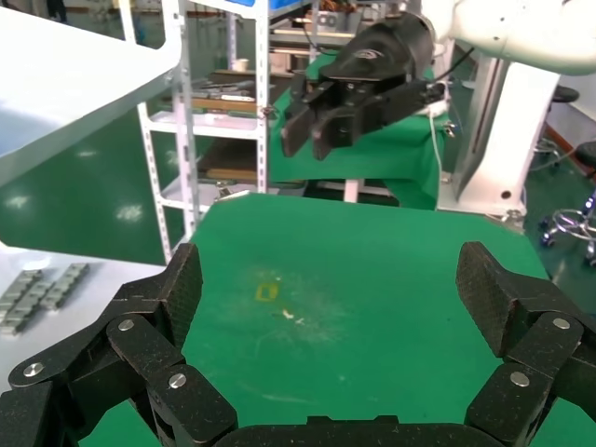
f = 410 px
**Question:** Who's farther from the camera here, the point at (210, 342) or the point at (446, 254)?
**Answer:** The point at (446, 254).

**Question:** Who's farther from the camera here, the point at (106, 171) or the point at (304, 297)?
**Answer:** The point at (106, 171).

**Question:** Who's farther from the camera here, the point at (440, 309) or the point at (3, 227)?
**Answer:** The point at (3, 227).

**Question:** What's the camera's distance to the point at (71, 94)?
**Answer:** 19.1 inches.

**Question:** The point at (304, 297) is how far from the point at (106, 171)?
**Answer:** 89.3 inches.

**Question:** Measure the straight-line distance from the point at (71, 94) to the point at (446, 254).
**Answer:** 22.5 inches.

